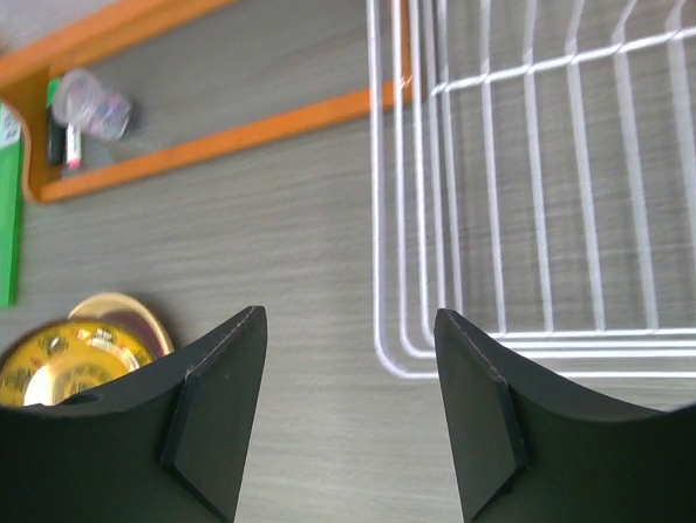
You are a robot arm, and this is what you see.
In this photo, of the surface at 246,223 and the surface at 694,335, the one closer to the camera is the surface at 694,335.
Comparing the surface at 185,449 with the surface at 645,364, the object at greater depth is the surface at 645,364.
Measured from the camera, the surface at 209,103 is 49.0 cm away.
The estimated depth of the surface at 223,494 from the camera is 10.4 cm.
